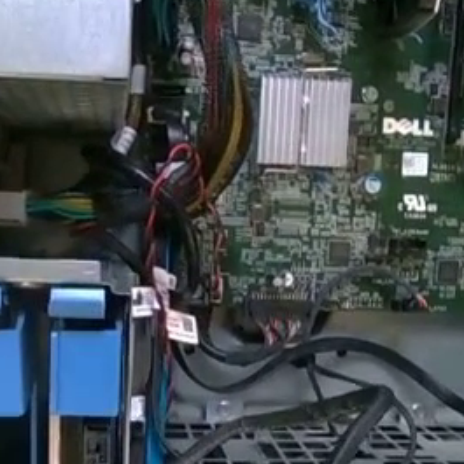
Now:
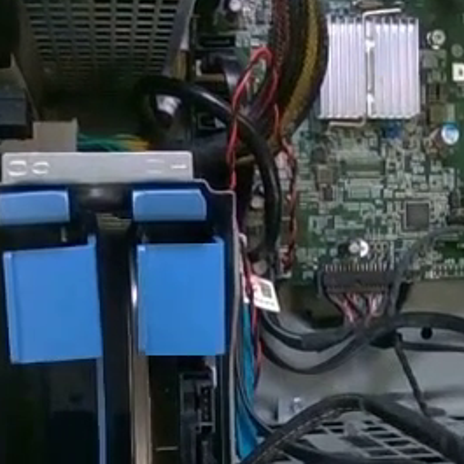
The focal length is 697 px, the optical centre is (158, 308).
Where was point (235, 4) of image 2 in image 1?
[186, 58]
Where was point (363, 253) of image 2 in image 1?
[288, 283]
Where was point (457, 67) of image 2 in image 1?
[387, 121]
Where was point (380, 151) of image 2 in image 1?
[311, 194]
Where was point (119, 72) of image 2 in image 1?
[75, 125]
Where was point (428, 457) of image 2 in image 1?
out of view
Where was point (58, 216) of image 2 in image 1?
out of view
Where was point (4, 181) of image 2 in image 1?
out of view
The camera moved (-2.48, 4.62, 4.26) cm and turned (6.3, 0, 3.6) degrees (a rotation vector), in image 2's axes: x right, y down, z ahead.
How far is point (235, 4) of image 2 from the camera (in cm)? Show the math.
In image 1: (186, 58)
Lens distortion: small
With the camera's turn undone = (186, 58) rotated by (-6.3, 0, -3.6) degrees = (172, 140)
Parallax in y = 140 − 4 = 136 px
Pixels from centre = 140 − 308 = -168 px
Depth = (focal length × move down − pixels from centre × move ahead) ÷ parallax = (697 × 4.62 − (-168) × 4.26) ÷ 136 = (3220.14 − (-715.68)) ÷ 136 = 3935.82 ÷ 136 = 28.9 cm
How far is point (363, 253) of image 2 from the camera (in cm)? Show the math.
In image 1: (288, 283)
Lens distortion: small
With the camera's turn undone = (288, 283) rotated by (-6.3, 0, -3.6) degrees = (289, 352)
Parallax in y = 352 − 253 = 99 px
Pixels from centre = 352 − 308 = 44 px
Depth = (focal length × move down − pixels from centre × move ahead) ÷ parallax = (697 × 4.62 − 44 × 4.26) ÷ 99 = (3220.14 − 187.44) ÷ 99 = 3032.7 ÷ 99 = 30.6 cm
